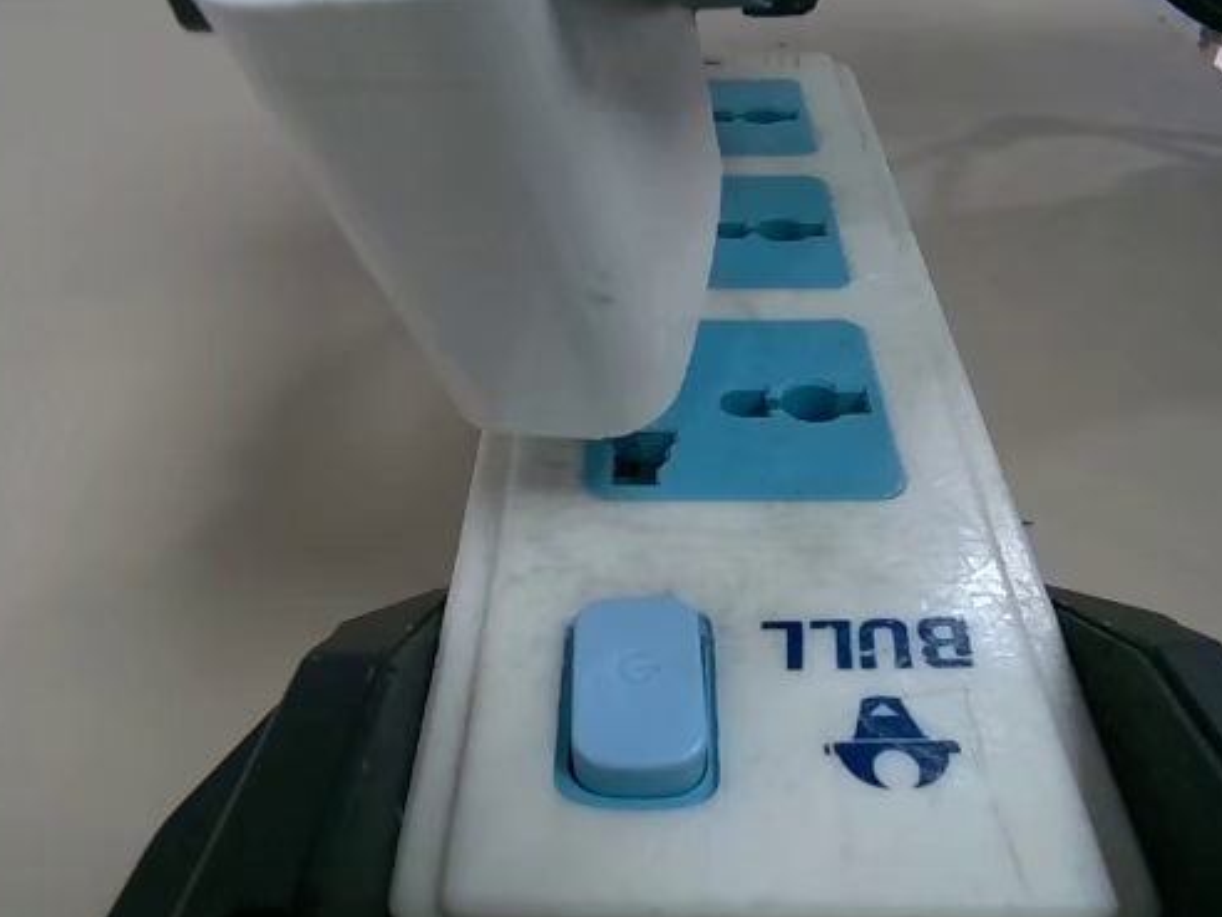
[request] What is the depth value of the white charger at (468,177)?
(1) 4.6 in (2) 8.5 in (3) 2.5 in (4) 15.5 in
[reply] (3) 2.5 in
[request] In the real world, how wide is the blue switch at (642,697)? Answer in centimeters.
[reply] 1.2 cm.
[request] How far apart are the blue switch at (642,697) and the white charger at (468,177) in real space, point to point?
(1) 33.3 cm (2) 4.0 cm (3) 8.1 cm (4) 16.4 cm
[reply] (2) 4.0 cm
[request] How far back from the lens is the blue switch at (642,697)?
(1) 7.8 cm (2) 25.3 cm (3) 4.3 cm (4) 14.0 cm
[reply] (1) 7.8 cm
